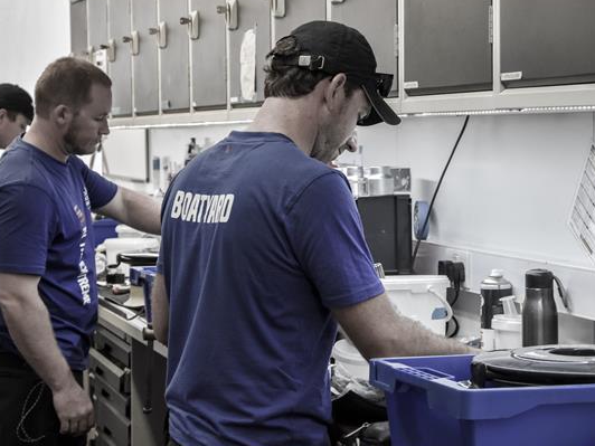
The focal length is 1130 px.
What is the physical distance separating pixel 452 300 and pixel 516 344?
0.62 metres

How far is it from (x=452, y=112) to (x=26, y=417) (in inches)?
53.1

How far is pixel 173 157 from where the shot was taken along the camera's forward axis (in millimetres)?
5929

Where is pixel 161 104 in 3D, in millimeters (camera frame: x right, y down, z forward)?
(-574, -502, 4796)

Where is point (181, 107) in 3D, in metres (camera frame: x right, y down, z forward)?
(-0.46, -0.46, 4.55)

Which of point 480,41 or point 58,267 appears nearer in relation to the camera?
point 480,41

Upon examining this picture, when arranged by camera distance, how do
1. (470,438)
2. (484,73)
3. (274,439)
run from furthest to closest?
1. (484,73)
2. (274,439)
3. (470,438)

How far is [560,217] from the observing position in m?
2.83

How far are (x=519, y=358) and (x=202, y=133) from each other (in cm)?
394

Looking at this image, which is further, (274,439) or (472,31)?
(472,31)

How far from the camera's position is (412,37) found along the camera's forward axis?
2.77m

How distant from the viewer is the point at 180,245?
207 centimetres

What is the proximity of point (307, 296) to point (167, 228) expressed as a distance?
1.15 feet

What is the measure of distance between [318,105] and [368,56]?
0.14 m

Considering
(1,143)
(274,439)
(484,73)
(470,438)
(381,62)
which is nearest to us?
(470,438)

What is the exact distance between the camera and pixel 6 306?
2.83 metres

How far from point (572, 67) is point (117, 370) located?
2.06 m

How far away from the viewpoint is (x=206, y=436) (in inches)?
77.9

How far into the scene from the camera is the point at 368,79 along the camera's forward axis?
6.80 ft

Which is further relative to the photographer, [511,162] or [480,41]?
[511,162]

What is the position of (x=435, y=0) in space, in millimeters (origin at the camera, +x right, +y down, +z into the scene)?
(324, -523, 2635)

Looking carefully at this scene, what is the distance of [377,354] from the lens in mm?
1916

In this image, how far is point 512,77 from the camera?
2.33 m
